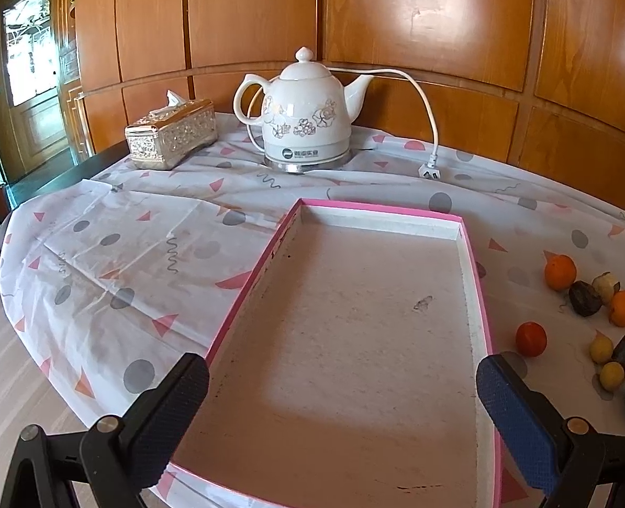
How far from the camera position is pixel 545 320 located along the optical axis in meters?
0.245

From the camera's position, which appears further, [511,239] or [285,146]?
[285,146]

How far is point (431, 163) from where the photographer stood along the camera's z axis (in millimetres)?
443

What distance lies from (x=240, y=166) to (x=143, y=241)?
22.8 cm

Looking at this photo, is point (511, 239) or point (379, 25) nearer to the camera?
point (511, 239)

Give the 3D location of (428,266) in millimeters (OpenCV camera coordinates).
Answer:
(115, 13, 306)

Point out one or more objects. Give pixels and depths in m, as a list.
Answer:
- red tomato [532,339]: 0.210 m
- silver tissue box [170,134]: 0.543 m
- white flowered kettle [305,111]: 0.448 m
- shallow pink-edged tray [465,254]: 0.293 m

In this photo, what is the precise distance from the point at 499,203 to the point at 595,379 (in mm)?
265

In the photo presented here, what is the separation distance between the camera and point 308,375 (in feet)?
0.721

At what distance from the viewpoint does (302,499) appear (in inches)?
5.84

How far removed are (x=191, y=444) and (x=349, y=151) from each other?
1.635 feet

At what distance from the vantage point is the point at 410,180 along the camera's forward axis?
0.409 meters

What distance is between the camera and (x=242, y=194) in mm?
439

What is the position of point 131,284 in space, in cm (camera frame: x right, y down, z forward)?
(-19.5, 3.2, 30.6)

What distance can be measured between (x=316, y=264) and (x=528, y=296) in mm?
221

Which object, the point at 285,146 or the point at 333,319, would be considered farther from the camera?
the point at 285,146

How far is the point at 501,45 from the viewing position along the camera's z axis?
37.3 cm

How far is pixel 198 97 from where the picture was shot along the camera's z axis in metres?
0.741
